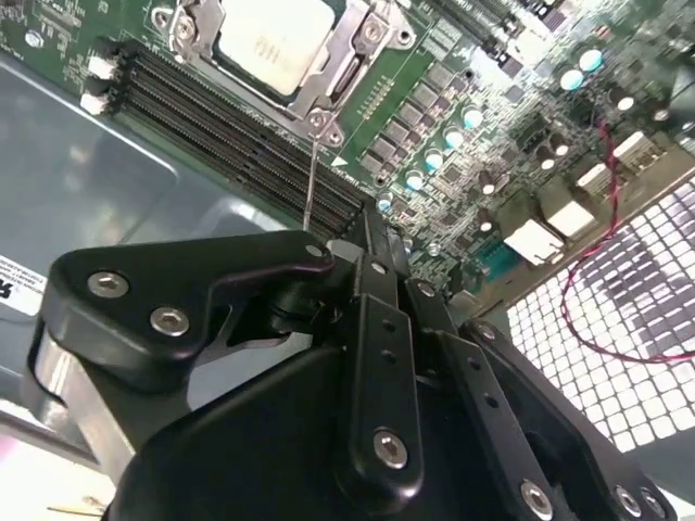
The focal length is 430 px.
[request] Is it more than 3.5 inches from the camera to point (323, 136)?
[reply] yep
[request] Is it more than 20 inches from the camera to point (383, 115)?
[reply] nope
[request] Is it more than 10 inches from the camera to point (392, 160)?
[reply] nope
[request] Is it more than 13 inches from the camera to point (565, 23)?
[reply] nope
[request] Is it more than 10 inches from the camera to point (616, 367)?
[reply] nope
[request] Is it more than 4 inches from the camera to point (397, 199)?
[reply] yep
